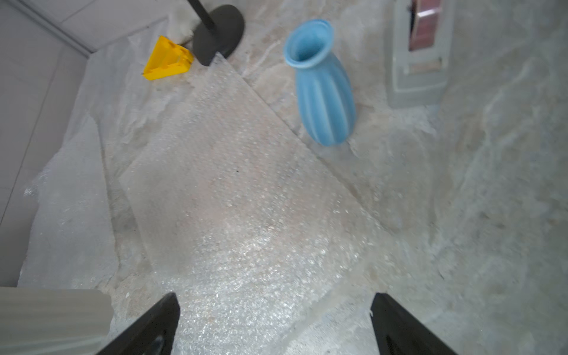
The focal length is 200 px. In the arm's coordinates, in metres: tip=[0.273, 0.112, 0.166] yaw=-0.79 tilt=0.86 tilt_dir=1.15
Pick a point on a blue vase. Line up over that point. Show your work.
Blue vase: at (322, 92)
Where the gripper would land: (328, 275)
Gap right in the picture ≈ 0.020 m (measured in the arm's xy plane; from this camera angle, the point appears left of the landing spot)
Gap up in the picture ≈ 0.164 m
Picture right, in the arm's axes = (cos(yaw), sin(yaw)) = (cos(-0.79), sin(-0.79)) = (0.704, -0.710)
Picture up, in the arm's axes = (-sin(yaw), cos(yaw)) = (0.710, 0.704)
Move = gap right * picture right + gap up * picture up = 0.020 * (0.704, -0.710) + 0.164 * (0.710, 0.704) = (0.131, 0.101) m
Goal = tip + move = (0.273, 0.112) + (0.131, 0.101) = (0.404, 0.213) m
Distance to move = sqrt(0.131^2 + 0.101^2) = 0.165 m
Lined up before the move (within 0.02 m)? 0.165 >= 0.02, so no
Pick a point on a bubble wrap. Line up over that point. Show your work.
Bubble wrap: at (240, 200)
Where the gripper would land: (328, 275)
Gap right in the picture ≈ -0.123 m
Gap up in the picture ≈ 0.093 m
Picture right, in the arm's axes = (cos(yaw), sin(yaw)) = (cos(-0.79), sin(-0.79)) = (0.704, -0.710)
Picture up, in the arm's axes = (-sin(yaw), cos(yaw)) = (0.710, 0.704)
Move = gap right * picture right + gap up * picture up = -0.123 * (0.704, -0.710) + 0.093 * (0.710, 0.704) = (-0.021, 0.153) m
Goal = tip + move = (0.273, 0.112) + (-0.021, 0.153) = (0.252, 0.265) m
Distance to move = sqrt((-0.021)^2 + 0.153^2) = 0.154 m
Lined up before the move (within 0.02 m)? 0.154 >= 0.02, so no
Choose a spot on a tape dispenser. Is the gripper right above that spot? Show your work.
Tape dispenser: at (418, 55)
Where the gripper would land: (328, 275)
Gap right in the picture ≈ 0.118 m
Gap up in the picture ≈ 0.211 m
Picture right, in the arm's axes = (cos(yaw), sin(yaw)) = (cos(-0.79), sin(-0.79)) = (0.704, -0.710)
Picture up, in the arm's axes = (-sin(yaw), cos(yaw)) = (0.710, 0.704)
Move = gap right * picture right + gap up * picture up = 0.118 * (0.704, -0.710) + 0.211 * (0.710, 0.704) = (0.233, 0.065) m
Goal = tip + move = (0.273, 0.112) + (0.233, 0.065) = (0.506, 0.177) m
Distance to move = sqrt(0.233^2 + 0.065^2) = 0.242 m
Lined up (within 0.02 m)? 0.242 >= 0.02, so no
